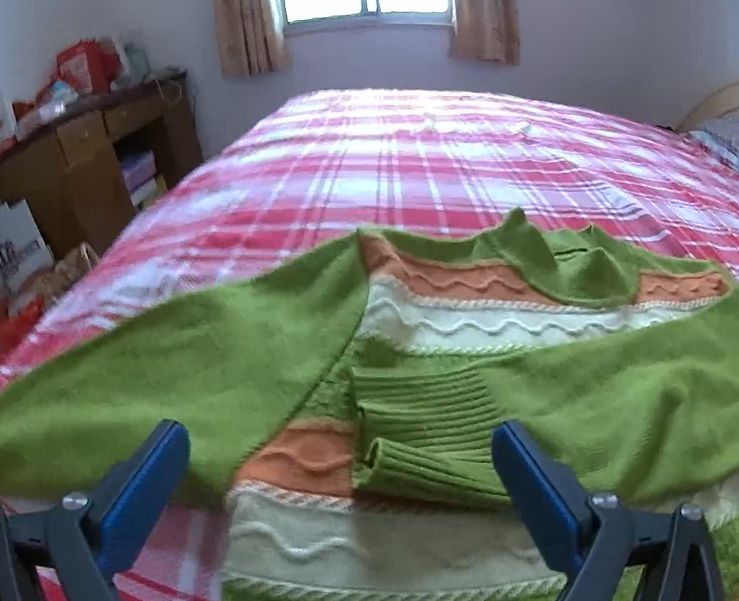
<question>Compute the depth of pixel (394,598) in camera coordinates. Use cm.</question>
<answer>Somewhere near 9 centimetres.</answer>
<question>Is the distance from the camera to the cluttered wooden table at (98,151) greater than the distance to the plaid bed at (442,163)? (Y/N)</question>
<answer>Y.</answer>
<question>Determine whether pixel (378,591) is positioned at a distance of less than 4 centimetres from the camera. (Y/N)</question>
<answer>N.</answer>
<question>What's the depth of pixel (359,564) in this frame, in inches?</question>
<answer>Around 4 inches.</answer>
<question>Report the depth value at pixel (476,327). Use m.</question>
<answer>0.20 metres, roughly.</answer>
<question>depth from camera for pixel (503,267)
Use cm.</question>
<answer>Looks like 25 centimetres.</answer>
